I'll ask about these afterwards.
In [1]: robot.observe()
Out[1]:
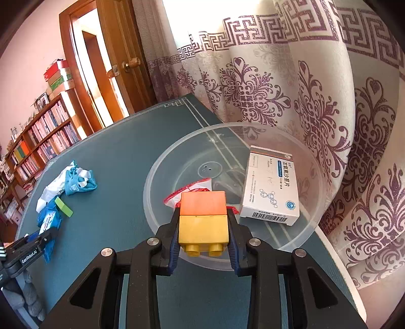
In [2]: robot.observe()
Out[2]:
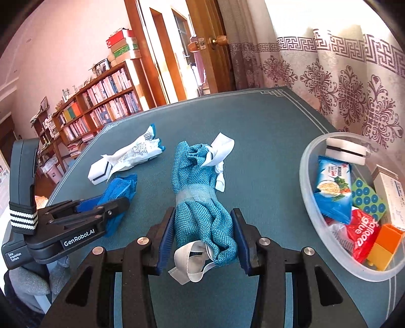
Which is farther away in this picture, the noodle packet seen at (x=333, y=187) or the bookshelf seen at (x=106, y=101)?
It's the bookshelf.

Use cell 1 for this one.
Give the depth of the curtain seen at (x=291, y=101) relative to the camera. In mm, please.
Roughly 190 mm from the viewpoint.

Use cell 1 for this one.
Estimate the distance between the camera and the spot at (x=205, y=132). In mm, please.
Approximately 259 mm.

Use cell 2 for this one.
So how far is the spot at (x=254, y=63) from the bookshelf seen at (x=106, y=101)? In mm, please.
~1367 mm

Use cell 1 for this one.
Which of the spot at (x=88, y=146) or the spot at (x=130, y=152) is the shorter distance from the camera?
The spot at (x=130, y=152) is in front.

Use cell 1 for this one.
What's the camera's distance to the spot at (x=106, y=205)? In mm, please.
That's 225 mm.

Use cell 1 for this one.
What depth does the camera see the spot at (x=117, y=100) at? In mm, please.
About 2079 mm.

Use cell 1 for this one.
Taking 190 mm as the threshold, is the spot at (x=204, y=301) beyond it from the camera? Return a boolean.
false

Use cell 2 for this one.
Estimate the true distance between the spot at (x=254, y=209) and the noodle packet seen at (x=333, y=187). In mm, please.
My estimate is 95 mm.

